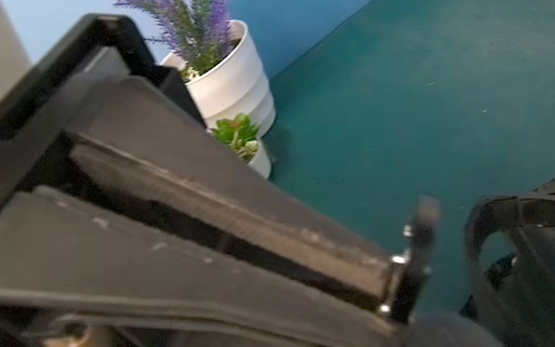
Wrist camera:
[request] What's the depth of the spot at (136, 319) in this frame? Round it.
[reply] 9 centimeters
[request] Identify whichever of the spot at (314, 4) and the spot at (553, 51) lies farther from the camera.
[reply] The spot at (314, 4)
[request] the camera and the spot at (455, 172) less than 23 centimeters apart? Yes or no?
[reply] No
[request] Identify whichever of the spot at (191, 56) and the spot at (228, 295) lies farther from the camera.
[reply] The spot at (191, 56)
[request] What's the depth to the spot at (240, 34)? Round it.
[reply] 64 centimeters
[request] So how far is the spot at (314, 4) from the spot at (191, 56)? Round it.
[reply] 29 centimeters
